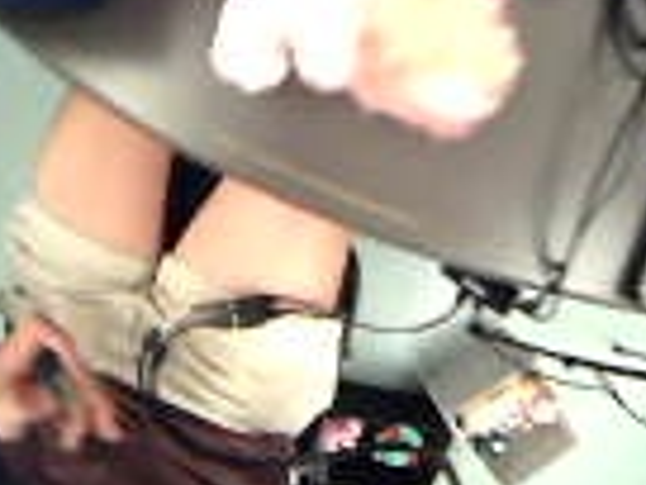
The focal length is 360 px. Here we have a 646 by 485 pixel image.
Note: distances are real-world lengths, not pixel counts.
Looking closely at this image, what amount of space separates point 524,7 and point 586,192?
0.187m

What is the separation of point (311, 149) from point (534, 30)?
0.731ft

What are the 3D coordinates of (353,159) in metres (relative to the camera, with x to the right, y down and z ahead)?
(0.021, -0.060, 0.263)

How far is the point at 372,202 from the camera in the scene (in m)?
0.270

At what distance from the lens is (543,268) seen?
0.282 m

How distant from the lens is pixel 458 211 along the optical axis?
0.891ft

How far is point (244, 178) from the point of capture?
10.29 inches

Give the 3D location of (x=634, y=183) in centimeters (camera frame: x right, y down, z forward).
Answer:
(29.6, -3.6, 26.2)

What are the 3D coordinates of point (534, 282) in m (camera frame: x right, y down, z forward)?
(0.175, 0.046, 0.286)

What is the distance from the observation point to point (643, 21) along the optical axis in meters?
0.223

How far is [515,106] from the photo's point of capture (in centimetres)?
25.3

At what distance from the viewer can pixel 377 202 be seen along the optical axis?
27.0cm

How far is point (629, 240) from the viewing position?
0.276 m

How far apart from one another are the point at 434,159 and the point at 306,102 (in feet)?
0.349

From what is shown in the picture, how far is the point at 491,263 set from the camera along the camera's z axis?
0.280 m

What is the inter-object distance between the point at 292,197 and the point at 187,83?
0.109 metres
